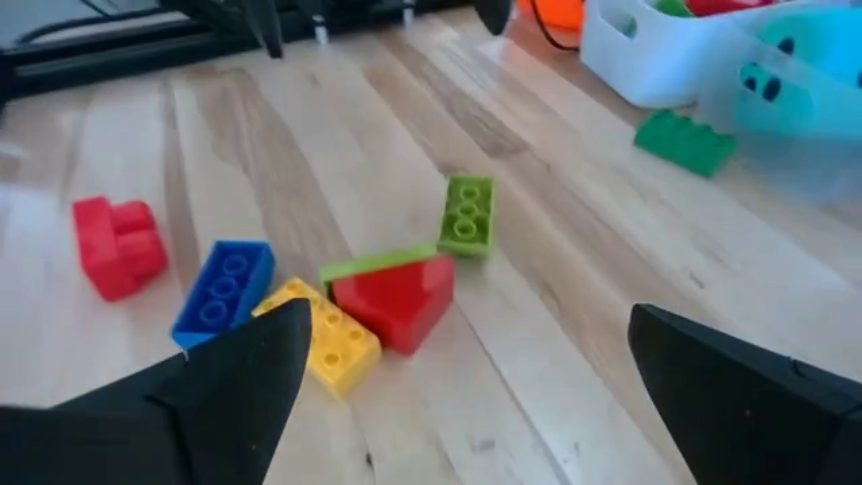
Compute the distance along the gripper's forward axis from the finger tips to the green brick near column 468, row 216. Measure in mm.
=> 166 mm
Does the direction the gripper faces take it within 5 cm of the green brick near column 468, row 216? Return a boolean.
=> true
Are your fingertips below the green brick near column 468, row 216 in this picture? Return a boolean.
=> true
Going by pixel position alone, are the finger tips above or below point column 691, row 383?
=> above
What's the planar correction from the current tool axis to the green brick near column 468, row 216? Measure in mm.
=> right by 12 mm, then down by 24 mm
